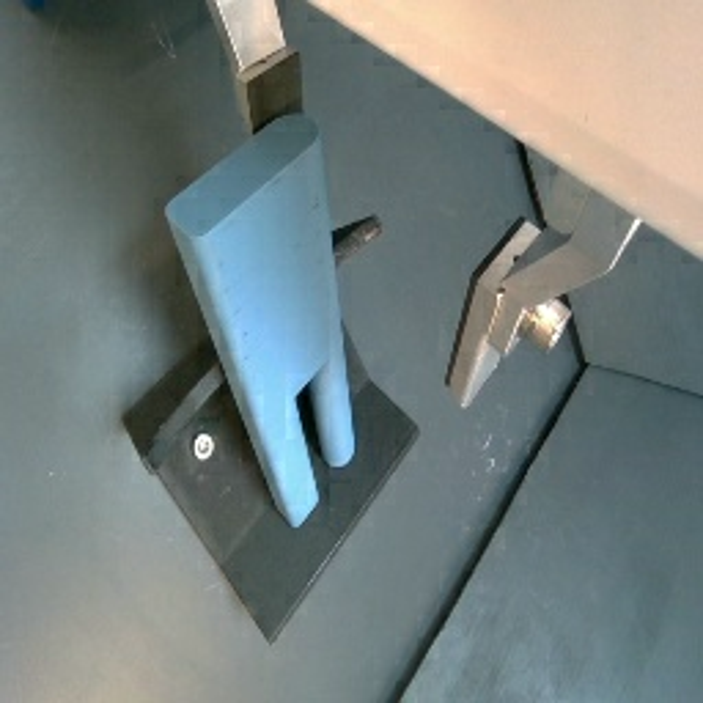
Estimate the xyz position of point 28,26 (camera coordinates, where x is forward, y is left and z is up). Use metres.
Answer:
(0.182, 0.134, 0.104)

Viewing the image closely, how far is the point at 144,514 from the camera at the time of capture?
0.690ft

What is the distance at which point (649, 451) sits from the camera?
36.8cm

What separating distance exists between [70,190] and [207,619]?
0.570ft

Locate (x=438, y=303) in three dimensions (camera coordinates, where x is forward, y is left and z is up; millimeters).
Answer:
(312, -69, 26)

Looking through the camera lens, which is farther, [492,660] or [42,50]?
[492,660]

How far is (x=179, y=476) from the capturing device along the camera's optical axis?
211 mm

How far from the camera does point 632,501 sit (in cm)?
35.0

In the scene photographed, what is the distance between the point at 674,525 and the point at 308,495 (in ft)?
1.026

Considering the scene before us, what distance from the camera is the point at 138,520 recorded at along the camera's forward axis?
209 mm

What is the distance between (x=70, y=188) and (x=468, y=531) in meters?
0.309

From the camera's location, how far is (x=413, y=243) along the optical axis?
0.298 metres

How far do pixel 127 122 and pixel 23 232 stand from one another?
5.9cm

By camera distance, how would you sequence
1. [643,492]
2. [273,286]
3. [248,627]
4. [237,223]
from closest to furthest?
[237,223], [273,286], [248,627], [643,492]

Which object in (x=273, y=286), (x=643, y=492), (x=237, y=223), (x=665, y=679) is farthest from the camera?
(x=643, y=492)

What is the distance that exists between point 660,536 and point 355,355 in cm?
27.8

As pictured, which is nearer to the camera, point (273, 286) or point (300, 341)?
point (273, 286)

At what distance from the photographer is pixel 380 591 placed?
29.0cm

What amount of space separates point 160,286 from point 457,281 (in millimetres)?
208

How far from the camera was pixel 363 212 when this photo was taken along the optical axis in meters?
0.275

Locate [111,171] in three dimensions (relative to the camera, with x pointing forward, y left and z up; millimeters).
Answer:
(199, 109, 63)

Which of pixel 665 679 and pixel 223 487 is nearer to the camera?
pixel 223 487

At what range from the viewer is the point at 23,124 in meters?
0.182
